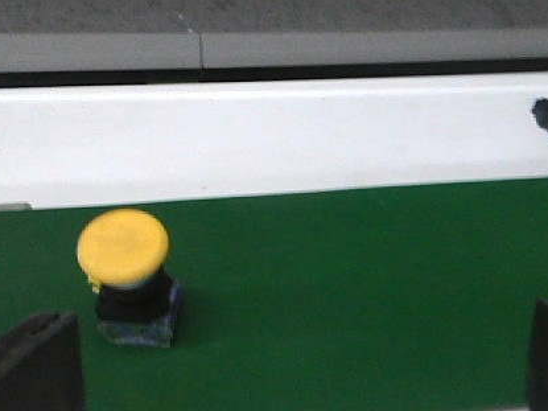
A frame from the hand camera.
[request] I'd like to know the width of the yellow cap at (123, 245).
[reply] 3.8 centimetres
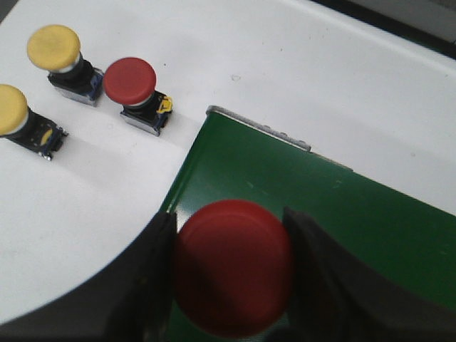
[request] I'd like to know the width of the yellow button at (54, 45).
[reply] 3.7 centimetres
